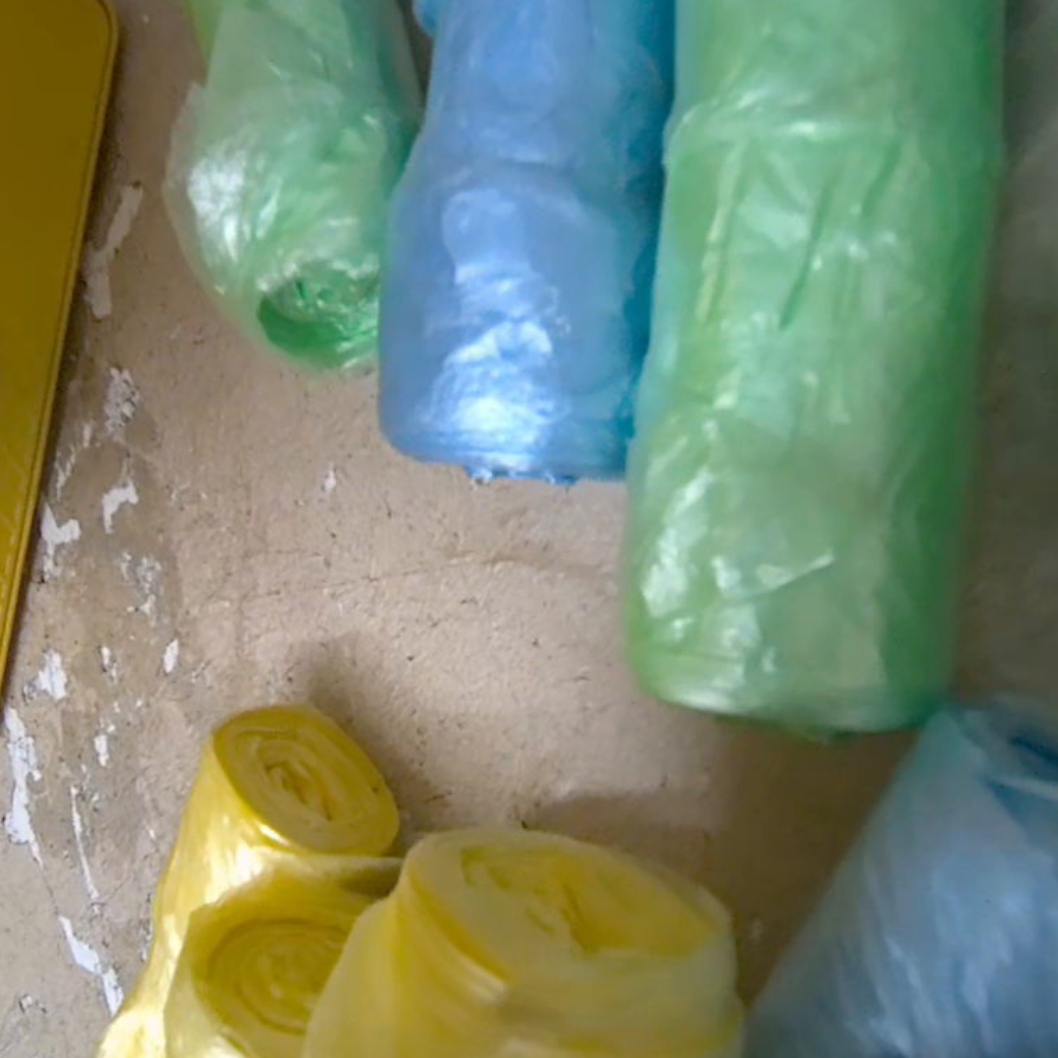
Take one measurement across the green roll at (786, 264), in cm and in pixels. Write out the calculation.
Real size ≈ 3.4 cm
Edges: (660, 252), (983, 284)
Size in pixels = √((983 − 660)² + (284 − 252)²) = 325 px
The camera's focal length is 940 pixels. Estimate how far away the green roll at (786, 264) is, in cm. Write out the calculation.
Distance = focal length × real size ÷ size in pixels = 940 × 3.4 ÷ 325 = 9.8 cm
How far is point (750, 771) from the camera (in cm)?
13.7
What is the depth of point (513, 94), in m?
0.12
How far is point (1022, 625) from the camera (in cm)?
11.5
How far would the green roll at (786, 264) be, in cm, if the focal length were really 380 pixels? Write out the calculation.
Distance = focal length × real size ÷ size in pixels = 380 × 3.4 ÷ 325 = 4.0 cm
